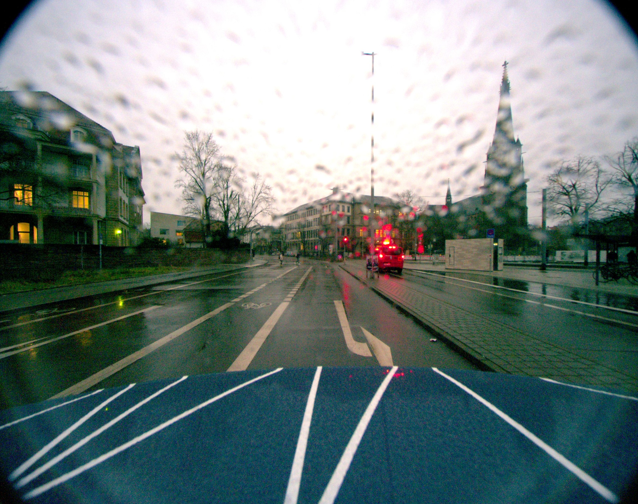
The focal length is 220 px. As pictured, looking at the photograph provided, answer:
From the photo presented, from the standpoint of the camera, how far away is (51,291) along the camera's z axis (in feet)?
32.1

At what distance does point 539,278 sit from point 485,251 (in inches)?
178

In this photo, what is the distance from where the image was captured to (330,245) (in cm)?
6981

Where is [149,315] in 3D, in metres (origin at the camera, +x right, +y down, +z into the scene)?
(-4.93, 1.76, 6.48)

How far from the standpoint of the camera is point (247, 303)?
784 centimetres

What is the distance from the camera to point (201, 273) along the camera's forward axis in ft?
61.0

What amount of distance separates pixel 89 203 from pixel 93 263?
14.9 m

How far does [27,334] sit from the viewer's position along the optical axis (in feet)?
16.7

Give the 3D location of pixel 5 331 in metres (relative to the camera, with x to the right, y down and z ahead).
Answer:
(-7.57, 1.84, 5.38)

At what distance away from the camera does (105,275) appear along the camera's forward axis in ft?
47.1

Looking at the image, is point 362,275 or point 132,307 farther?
point 362,275

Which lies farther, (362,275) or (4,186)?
(4,186)

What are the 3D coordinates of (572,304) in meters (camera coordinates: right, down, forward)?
(8.47, 1.66, 7.51)

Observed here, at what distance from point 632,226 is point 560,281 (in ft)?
134

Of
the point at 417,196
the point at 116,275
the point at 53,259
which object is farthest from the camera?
the point at 417,196

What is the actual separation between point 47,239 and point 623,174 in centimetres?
8792

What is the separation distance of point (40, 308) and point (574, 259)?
51726 millimetres

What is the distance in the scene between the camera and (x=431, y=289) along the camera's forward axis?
10051 mm

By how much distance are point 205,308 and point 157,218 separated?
86987mm

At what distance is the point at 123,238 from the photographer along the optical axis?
115 ft

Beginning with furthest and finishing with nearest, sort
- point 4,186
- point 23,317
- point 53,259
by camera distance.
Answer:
point 4,186, point 53,259, point 23,317

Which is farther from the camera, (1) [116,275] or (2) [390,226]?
(2) [390,226]

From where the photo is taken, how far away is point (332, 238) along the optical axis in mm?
77850
